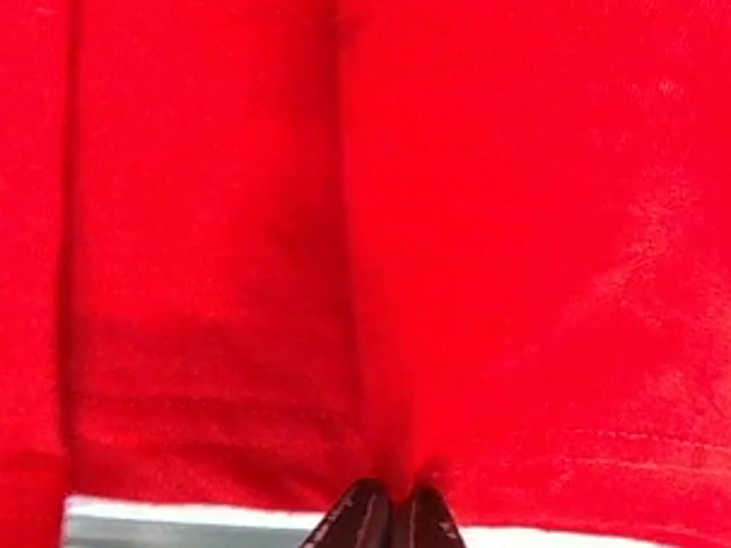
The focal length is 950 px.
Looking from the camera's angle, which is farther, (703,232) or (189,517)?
(189,517)

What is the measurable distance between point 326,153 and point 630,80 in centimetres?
4.1

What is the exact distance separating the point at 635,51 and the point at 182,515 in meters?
0.109

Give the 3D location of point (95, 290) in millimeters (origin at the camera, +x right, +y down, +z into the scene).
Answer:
(-38, 3, 137)

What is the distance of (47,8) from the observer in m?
0.123

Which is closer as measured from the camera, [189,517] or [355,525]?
[355,525]

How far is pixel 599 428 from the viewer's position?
0.461 feet

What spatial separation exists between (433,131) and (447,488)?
0.174 feet

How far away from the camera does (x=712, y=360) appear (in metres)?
0.138

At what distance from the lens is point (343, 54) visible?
4.88 inches

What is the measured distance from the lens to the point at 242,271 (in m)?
0.136

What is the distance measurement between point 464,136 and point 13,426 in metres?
0.078

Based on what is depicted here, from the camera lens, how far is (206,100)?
0.128 meters

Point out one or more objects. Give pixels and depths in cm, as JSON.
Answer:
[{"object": "red t-shirt", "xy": [507, 129], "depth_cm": 12.5}]

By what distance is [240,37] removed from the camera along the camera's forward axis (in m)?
0.126

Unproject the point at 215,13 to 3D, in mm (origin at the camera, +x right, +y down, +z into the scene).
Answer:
(-18, -32, 125)

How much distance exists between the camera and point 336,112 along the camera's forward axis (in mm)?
129
